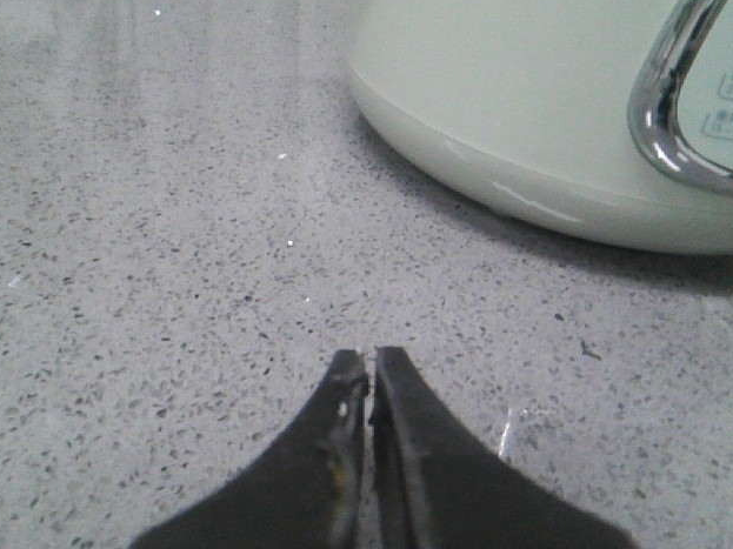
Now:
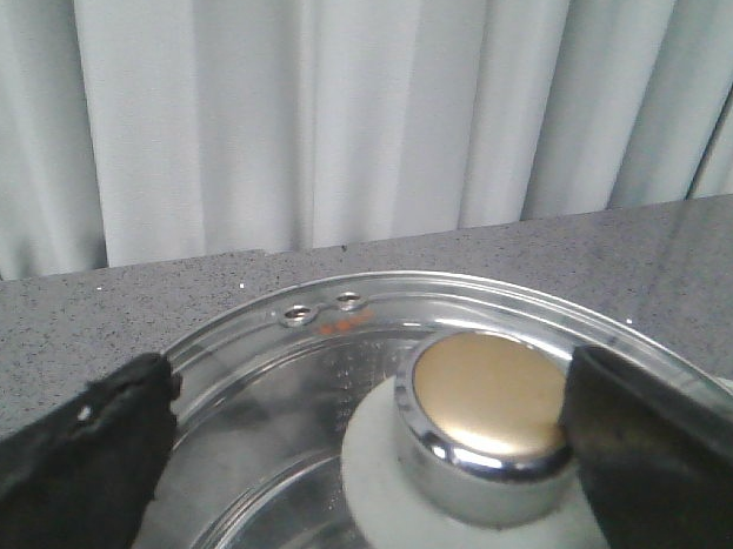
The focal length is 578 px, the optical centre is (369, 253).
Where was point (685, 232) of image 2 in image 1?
out of view
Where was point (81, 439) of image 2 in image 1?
on the gripper
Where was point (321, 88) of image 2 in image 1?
out of view
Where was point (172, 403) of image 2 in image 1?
on the gripper
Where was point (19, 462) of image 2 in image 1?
on the gripper
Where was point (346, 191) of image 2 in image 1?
out of view
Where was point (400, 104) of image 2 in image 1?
out of view
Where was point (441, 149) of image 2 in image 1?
out of view
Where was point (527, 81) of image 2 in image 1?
out of view
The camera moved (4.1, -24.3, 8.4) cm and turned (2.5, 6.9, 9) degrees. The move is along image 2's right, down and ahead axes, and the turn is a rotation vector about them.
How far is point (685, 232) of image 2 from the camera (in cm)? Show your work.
Match in image 1: out of view, so can't triangulate
Depth ≈ 61.6 cm
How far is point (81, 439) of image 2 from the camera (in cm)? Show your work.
Match in image 1: it moves with the camera, so can't triangulate
Depth ≈ 8.0 cm
